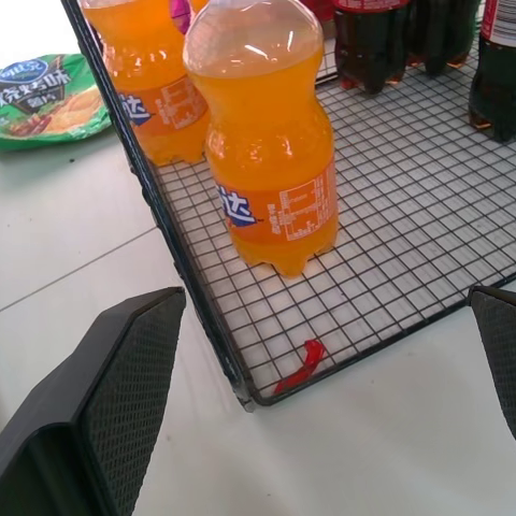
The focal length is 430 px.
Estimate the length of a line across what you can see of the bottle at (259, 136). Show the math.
Actual size ≈ 5.8 cm
Edges: (206, 142), (331, 129)
Size in pixels = √((331 − 206)² + (142 − 129)²) = 126 px
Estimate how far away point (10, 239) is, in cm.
29.2
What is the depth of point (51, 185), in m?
0.326
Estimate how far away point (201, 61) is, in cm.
16.5
